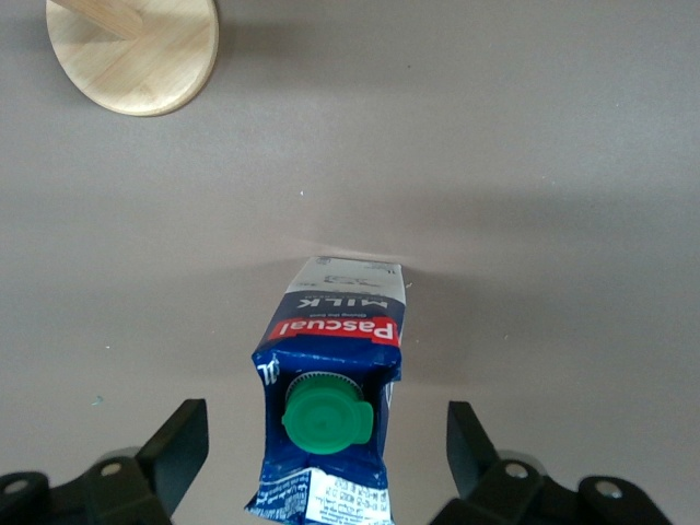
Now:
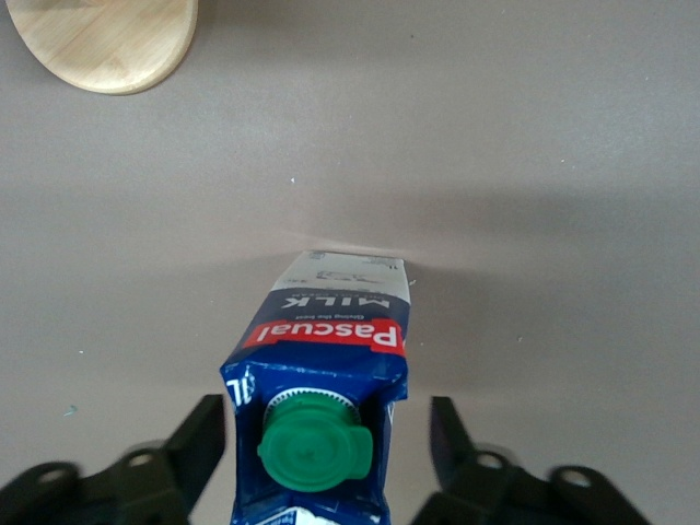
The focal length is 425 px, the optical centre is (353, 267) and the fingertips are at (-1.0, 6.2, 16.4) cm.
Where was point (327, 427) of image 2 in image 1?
[337, 402]
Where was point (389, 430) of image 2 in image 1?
[386, 404]
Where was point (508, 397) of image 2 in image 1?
[495, 389]
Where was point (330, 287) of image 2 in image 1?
[337, 289]
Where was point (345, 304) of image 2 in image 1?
[350, 305]
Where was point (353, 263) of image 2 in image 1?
[356, 268]
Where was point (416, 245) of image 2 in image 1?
[412, 251]
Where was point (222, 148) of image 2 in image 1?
[238, 164]
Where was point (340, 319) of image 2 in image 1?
[347, 317]
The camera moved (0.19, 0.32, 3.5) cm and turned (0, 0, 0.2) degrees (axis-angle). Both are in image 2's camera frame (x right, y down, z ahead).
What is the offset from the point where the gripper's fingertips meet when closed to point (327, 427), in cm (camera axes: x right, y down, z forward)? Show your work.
Same point in image 1: (337, 402)
Lens distortion: small
Without the rotation = (337, 402) rotated by (0, 0, -0.2) degrees = (337, 402)
Disparity in y = 402 - 427 = -25 px
Pixels from centre = 402 - 267 = 135 px
Depth = (focal length × move down - pixels from centre × move ahead) / disparity = (425 × 0.32 - 135 × 3.5) / (-25) = (136 - 472.5) / (-25) = -336.5 / (-25) = 13.5 cm
Right of the camera = (x - centre x) × depth / focal length = (327 - 353) × 13.5 / 425 = -0.8 cm
Down from the camera = (y - centre y) × depth / focal length = (427 - 267) × 13.5 / 425 = 5.1 cm
From the fingertips = (right, down, depth) - fingertips = (-0.8, 5.1, 13.5) - (-1.0, 6.2, 16.4) = (0.2, -1.1, -2.9) cm
Would the fingertips close on that exact spot? maybe
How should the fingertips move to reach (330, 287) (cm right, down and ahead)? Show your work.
Same point in image 1: (337, 289)
Lens distortion: small
Without the rotation = (337, 289) rotated by (0, 0, -0.2) degrees = (337, 289)
Disparity in x = 337 - 330 = 7 px, too small to triangulate
Depth by eye ≈ 21.4 cm
Right of the camera = (x - centre x) × depth / focal length = (330 - 353) × 21.4 / 425 = -1.2 cm
Down from the camera = (y - centre y) × depth / focal length = (287 - 267) × 21.4 / 425 = 1.0 cm
From the fingertips = (right, down, depth) - fingertips = (-1.2, 1.0, 21.4) - (-1.0, 6.2, 16.4) = (-0.2, -5.2, 5.0) cm
Would the fingertips close on that exact spot? no
